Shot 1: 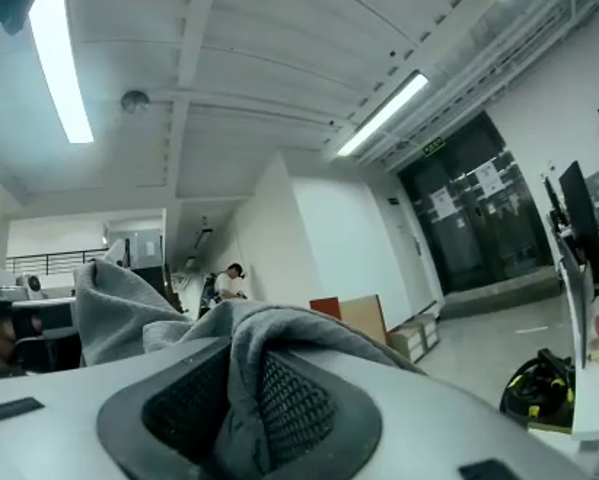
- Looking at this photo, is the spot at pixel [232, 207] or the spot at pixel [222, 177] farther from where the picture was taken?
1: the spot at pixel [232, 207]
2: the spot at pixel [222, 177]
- 1
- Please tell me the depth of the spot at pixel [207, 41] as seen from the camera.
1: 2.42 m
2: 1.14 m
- 2
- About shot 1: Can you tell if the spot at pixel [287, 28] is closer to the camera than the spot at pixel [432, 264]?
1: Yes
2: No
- 1
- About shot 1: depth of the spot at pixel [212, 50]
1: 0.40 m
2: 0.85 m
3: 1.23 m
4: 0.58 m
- 3
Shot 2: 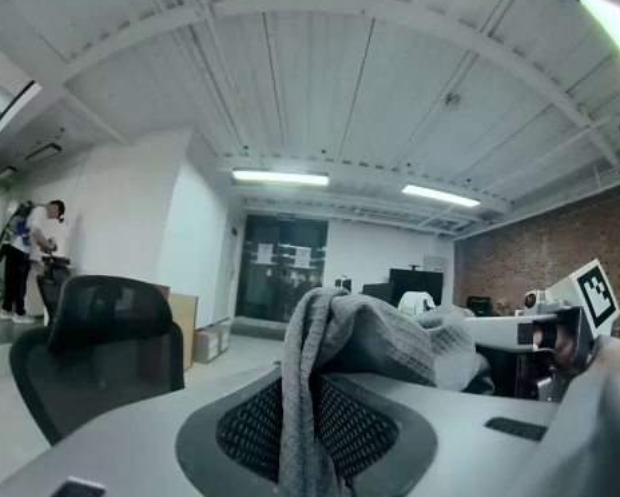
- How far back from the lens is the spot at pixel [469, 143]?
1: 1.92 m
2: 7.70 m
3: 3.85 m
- 1
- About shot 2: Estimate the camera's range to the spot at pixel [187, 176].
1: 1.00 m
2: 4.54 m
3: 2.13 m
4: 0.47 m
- 3
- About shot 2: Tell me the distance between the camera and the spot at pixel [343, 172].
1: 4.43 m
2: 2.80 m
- 2
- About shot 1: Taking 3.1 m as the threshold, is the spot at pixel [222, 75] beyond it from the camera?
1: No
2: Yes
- 1
